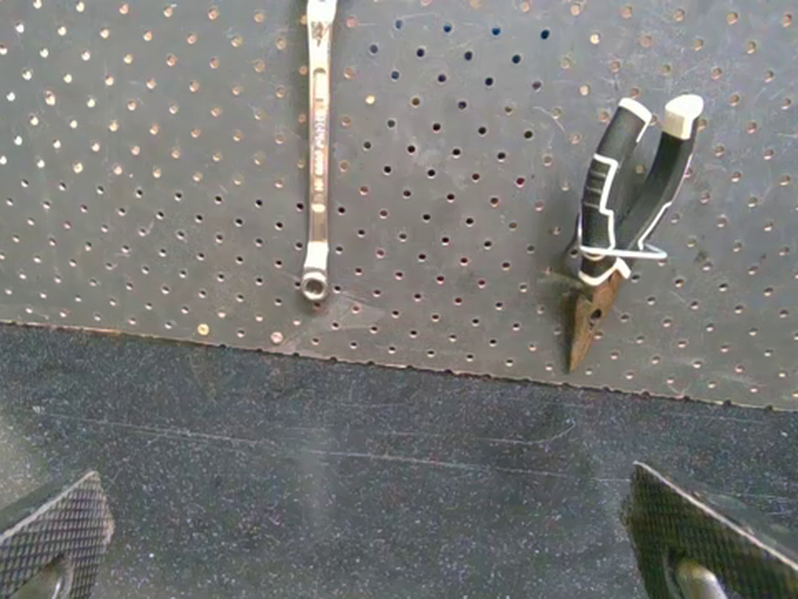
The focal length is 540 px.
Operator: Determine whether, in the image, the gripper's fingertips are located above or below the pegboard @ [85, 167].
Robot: below
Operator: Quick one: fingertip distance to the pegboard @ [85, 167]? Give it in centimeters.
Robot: 32.3 cm
